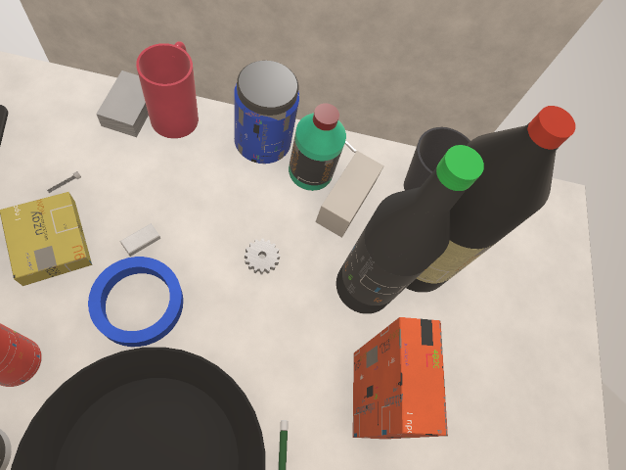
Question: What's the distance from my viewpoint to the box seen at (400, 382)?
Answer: roughly 408 mm

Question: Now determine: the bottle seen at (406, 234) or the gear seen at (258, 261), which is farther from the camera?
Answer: the gear

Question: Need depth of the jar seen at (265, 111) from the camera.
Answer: roughly 573 mm

